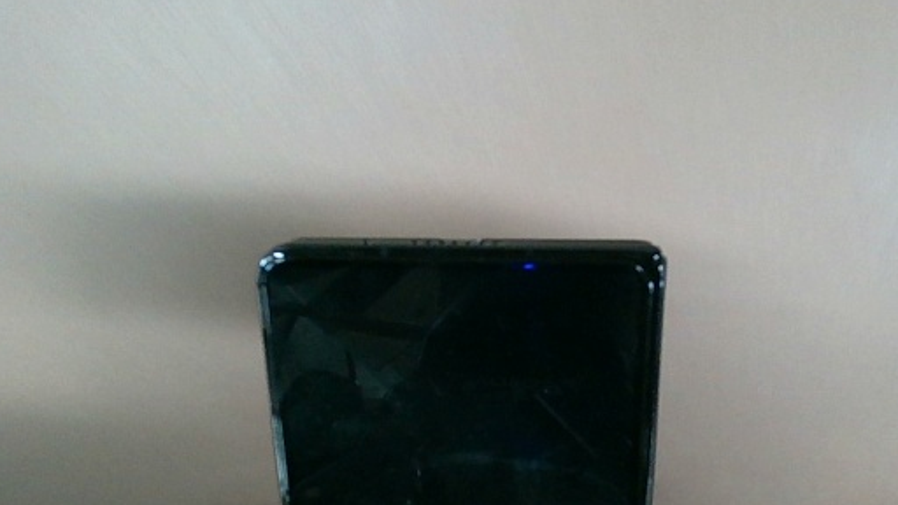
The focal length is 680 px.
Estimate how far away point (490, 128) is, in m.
0.184
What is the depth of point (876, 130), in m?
0.211
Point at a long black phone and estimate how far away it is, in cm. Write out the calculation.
Pixel: (463, 386)
Opposite edges: (283, 502), (648, 502)
Span in pixels = 648 − 283 = 365 px
True span ≈ 6.9 cm
Distance from the camera = focal length × true span / span in pixels = 680 × 6.9 / 365 = 12.9 cm
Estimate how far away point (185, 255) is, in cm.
17.7
